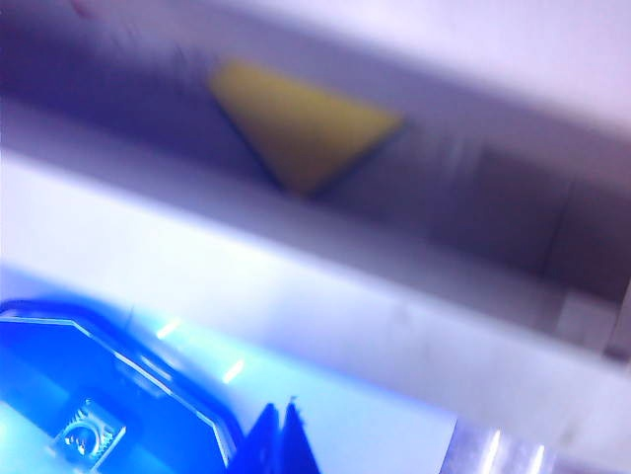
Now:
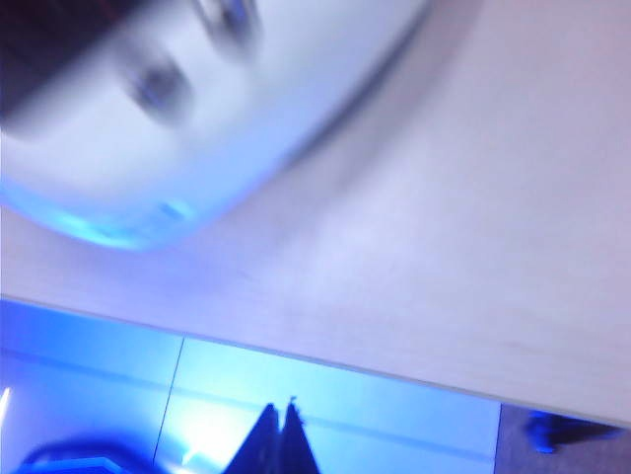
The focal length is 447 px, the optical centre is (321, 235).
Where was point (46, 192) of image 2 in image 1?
out of view
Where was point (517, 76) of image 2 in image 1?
out of view
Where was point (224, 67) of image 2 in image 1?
out of view
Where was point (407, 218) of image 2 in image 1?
out of view
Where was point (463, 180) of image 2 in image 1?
out of view
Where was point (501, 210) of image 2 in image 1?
out of view
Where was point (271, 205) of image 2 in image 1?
out of view
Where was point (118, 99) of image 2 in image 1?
out of view
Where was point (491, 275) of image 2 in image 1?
out of view
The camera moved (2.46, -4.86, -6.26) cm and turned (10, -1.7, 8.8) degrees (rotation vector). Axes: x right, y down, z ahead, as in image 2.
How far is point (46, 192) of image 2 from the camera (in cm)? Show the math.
Same point in image 1: out of view, so can't triangulate
Estimated depth ≈ 8.6 cm
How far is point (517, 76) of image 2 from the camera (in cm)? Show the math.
Same point in image 1: out of view, so can't triangulate
Estimated depth ≈ 13.9 cm
